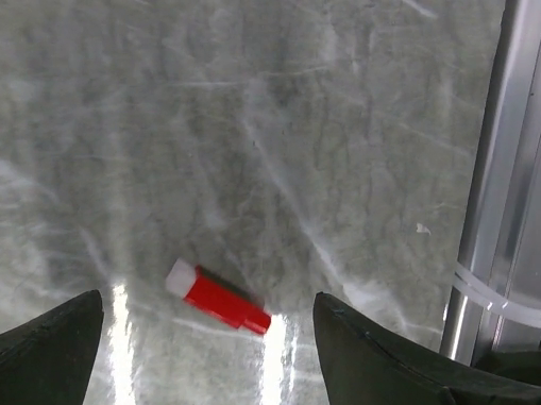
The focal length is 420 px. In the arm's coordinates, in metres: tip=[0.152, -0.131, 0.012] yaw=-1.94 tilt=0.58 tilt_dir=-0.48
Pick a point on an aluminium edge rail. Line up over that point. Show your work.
Aluminium edge rail: at (500, 181)
Where the gripper would land: (205, 304)
Error right in the picture ~ 0.109 m
Error up in the picture ~ 0.041 m
Picture right, in the arm's axes = (cos(yaw), sin(yaw)) = (cos(-1.94), sin(-1.94)) = (-0.361, -0.933)
Picture up, in the arm's axes = (-sin(yaw), cos(yaw)) = (0.933, -0.361)
Move = error right * picture right + error up * picture up = 0.109 * (-0.361, -0.933) + 0.041 * (0.933, -0.361) = (-0.001, -0.116) m
New position = tip + move = (0.152, -0.131) + (-0.001, -0.116) = (0.151, -0.247) m
Distance to move = sqrt((-0.001)**2 + (-0.116)**2) = 0.116 m
Already lined up (within 0.02 m)? 0.116 >= 0.02, so no
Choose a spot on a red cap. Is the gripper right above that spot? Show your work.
Red cap: at (218, 299)
Where the gripper would land: (205, 304)
Error right in the picture ~ 0.004 m
Error up in the picture ~ 0.003 m
Picture right, in the arm's axes = (cos(yaw), sin(yaw)) = (cos(-1.94), sin(-1.94)) = (-0.361, -0.933)
Picture up, in the arm's axes = (-sin(yaw), cos(yaw)) = (0.933, -0.361)
Move = error right * picture right + error up * picture up = 0.004 * (-0.361, -0.933) + 0.003 * (0.933, -0.361) = (0.001, -0.005) m
New position = tip + move = (0.152, -0.131) + (0.001, -0.005) = (0.153, -0.136) m
Distance to move = sqrt(0.001**2 + (-0.005)**2) = 0.005 m
Lined up (within 0.02 m)? 0.005 < 0.02, so yes
